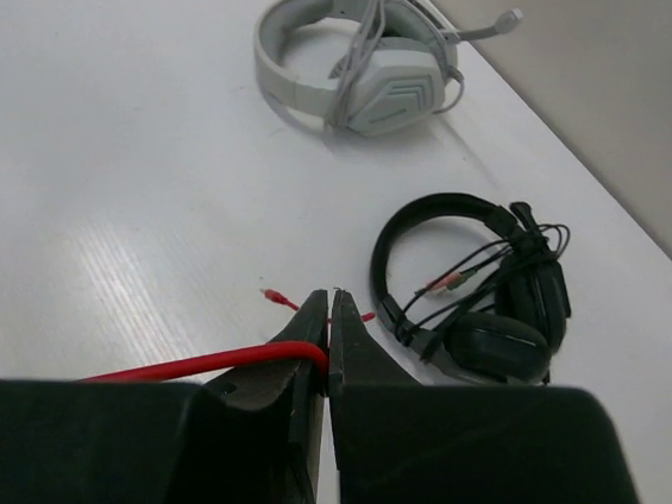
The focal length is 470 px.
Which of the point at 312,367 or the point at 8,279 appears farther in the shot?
the point at 8,279

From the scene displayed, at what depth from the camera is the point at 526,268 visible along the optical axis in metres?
0.385

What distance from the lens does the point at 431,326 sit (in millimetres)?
414

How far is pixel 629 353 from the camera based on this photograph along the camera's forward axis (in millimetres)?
455

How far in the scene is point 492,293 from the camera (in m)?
0.393

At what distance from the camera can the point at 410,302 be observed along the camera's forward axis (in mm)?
415

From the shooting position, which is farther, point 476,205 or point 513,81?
point 513,81

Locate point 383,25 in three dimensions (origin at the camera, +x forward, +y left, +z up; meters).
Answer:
(0.434, -0.045, 0.214)

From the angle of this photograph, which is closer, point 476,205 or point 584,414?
point 584,414

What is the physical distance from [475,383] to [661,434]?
0.210 meters

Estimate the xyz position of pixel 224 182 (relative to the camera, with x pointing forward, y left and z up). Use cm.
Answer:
(43.3, 10.3, 6.4)

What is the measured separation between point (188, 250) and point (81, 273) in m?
0.082

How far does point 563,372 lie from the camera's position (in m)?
0.429

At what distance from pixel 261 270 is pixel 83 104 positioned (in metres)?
0.231

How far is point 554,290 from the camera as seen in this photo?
15.01 inches

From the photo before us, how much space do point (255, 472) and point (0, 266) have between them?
0.392 metres

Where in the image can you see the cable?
[196,364]

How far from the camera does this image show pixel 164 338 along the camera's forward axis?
363 millimetres
